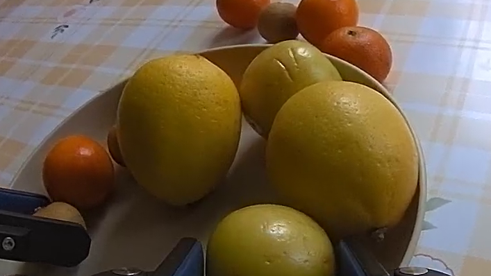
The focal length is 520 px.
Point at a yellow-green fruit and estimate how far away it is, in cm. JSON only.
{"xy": [179, 121], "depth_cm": 19.9}
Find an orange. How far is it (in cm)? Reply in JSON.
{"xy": [329, 9], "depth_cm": 28.7}
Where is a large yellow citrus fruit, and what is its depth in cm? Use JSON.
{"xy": [267, 259], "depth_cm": 12.8}
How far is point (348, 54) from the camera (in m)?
0.25
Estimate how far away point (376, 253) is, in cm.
16.8
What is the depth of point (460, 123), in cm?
23.3
